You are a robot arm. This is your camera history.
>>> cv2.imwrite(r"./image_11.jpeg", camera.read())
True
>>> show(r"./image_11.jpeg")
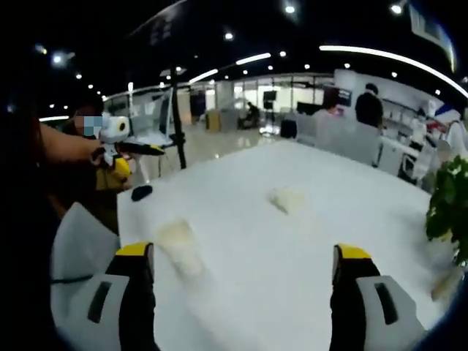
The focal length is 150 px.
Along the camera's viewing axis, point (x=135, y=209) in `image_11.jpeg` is 44.0 cm out.
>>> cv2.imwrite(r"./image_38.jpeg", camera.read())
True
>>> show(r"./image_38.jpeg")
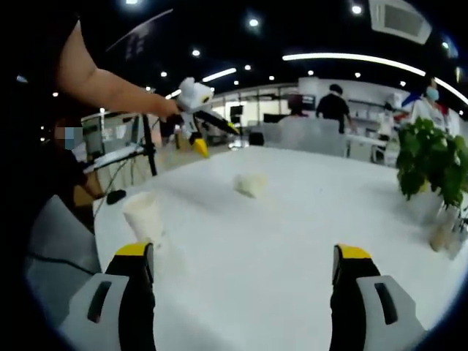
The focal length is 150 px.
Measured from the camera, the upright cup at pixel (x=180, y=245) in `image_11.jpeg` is 21.1 cm away.
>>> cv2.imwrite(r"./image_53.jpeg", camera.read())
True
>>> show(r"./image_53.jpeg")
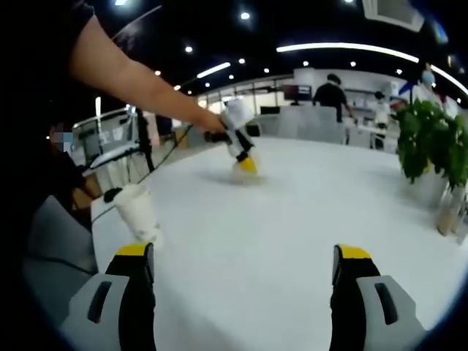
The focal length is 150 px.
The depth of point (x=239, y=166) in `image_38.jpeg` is 77.2 cm.
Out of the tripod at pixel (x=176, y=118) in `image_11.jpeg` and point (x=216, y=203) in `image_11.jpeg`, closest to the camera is point (x=216, y=203) in `image_11.jpeg`.
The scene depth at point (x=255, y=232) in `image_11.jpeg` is 37.2 cm.
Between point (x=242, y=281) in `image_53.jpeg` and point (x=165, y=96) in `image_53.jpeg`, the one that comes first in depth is point (x=242, y=281) in `image_53.jpeg`.
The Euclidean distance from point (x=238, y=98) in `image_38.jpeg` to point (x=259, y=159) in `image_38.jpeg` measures 555.9 cm.
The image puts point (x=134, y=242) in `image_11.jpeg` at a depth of 31.5 cm.
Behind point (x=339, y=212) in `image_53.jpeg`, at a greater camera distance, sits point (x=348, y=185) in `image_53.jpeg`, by 9.4 cm.
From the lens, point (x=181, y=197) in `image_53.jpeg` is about 42.3 cm away.
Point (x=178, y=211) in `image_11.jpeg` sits 44.7 cm from the camera.
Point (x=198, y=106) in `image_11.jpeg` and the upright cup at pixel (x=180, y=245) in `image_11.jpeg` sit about 630.7 cm from each other.
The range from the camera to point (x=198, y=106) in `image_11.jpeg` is 554.3 cm.
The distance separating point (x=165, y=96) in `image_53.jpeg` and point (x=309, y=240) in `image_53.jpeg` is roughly 40.9 cm.
